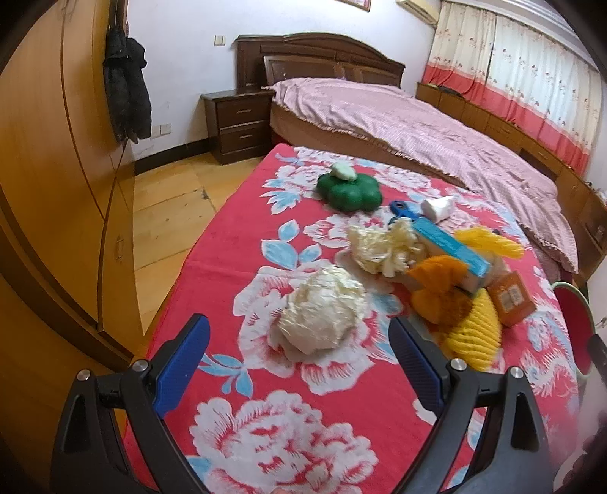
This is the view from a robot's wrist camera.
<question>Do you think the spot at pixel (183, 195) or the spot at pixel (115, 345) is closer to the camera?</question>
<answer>spot at pixel (115, 345)</answer>
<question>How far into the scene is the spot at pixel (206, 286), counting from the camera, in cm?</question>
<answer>20.9</answer>
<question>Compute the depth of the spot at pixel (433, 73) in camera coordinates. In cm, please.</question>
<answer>215.7</answer>
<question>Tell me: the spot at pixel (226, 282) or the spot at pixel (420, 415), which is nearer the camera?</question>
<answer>spot at pixel (420, 415)</answer>
